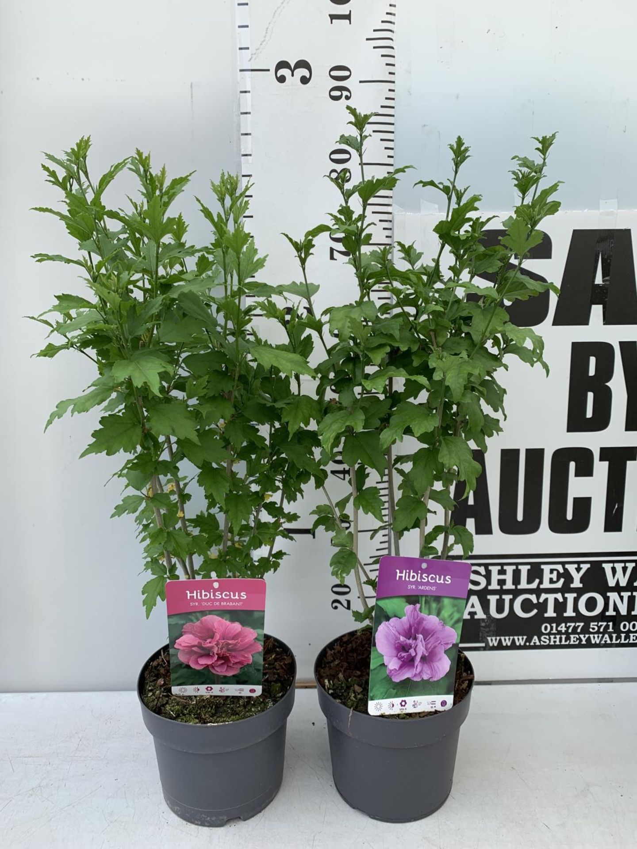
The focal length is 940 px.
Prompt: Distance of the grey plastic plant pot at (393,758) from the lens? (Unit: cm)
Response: 114.7 cm.

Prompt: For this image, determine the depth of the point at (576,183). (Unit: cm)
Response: 132.2 cm.

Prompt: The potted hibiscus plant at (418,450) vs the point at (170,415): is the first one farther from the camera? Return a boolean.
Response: True

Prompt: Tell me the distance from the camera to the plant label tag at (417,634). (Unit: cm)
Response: 111.8 cm.

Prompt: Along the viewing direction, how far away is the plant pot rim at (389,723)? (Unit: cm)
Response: 112.5 cm.

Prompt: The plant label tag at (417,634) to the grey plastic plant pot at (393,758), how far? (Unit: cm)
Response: 16.4 cm.

